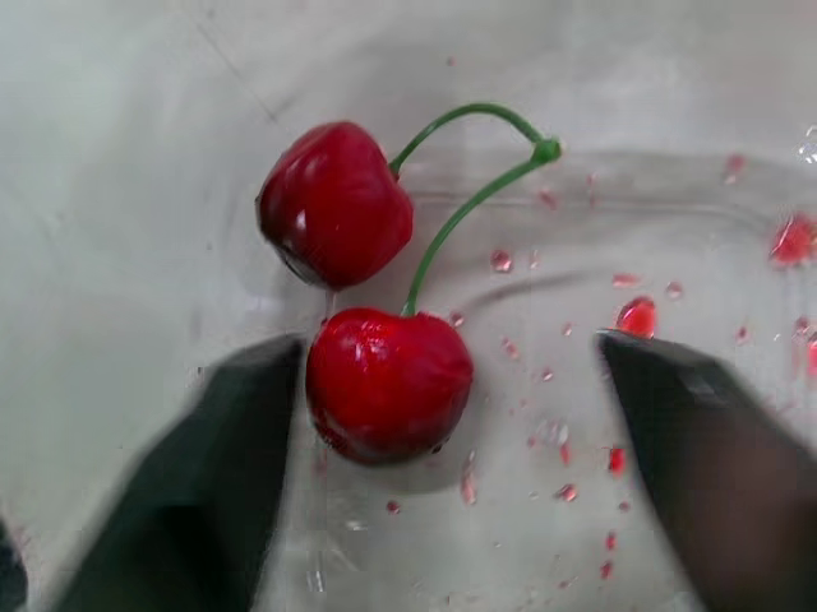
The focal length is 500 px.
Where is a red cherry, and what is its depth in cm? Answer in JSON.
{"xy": [389, 376], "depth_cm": 8.9}
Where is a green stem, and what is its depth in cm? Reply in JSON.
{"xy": [404, 153], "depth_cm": 11.5}
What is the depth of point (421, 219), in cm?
11.5
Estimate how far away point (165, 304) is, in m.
0.121
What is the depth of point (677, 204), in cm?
11.0
